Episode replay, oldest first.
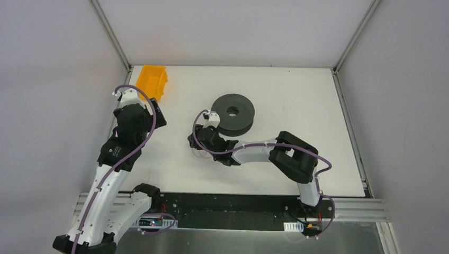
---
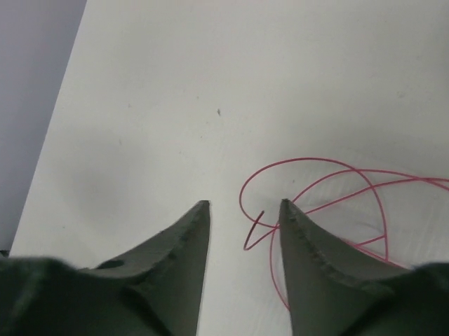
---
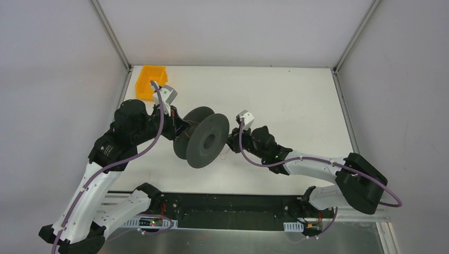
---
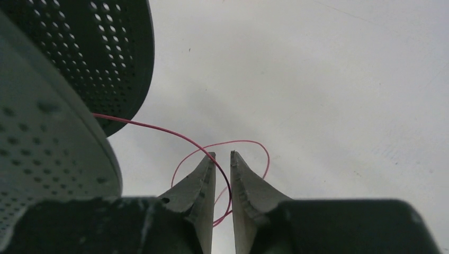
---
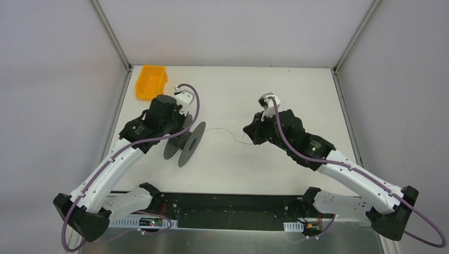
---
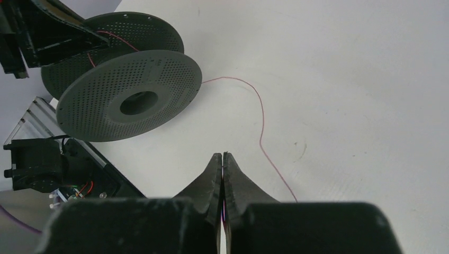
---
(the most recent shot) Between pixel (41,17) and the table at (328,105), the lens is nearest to pixel (41,17).
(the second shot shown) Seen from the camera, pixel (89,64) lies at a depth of sixteen inches.
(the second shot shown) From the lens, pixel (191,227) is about four inches away.
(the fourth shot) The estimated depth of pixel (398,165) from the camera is nine inches.
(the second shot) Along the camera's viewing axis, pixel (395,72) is seven inches out.
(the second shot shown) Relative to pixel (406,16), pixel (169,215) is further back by four inches.
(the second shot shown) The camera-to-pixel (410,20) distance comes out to seven inches.
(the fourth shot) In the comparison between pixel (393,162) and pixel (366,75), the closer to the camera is pixel (393,162).
